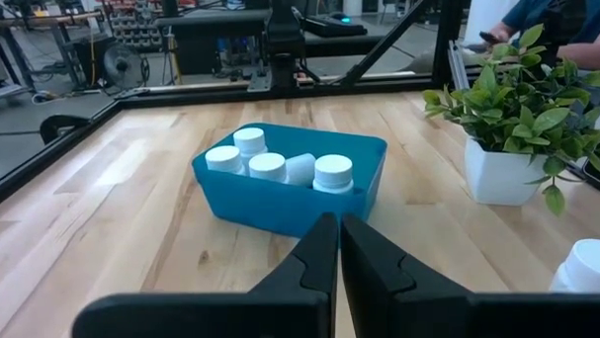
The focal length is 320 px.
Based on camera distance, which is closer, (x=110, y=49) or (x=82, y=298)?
(x=82, y=298)

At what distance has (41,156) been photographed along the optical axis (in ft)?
1.60

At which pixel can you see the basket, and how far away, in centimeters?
(277, 207), 32.7 centimeters

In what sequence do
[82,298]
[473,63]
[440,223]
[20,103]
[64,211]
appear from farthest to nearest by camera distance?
[20,103] > [473,63] > [64,211] > [440,223] > [82,298]

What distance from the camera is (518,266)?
11.30 inches

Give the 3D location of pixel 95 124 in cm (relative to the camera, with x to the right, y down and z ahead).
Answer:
(-38.4, -8.4, 60.8)

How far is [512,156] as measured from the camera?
32.2 cm

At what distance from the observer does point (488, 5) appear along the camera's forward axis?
5.702ft

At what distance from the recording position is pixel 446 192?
0.39 metres

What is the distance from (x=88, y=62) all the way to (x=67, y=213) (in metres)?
3.23

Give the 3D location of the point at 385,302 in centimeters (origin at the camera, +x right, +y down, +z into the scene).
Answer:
(1.6, 2.6, 6.1)

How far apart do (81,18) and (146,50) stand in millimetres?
568

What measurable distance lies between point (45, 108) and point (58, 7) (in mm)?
947

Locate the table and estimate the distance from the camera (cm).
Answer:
(425, 227), 33.9 cm

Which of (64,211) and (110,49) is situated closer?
(64,211)

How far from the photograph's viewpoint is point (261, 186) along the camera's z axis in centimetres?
32.3

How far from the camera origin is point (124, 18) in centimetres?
297.0

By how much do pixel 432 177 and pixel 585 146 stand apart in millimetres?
164

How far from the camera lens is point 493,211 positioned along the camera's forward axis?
35.4cm
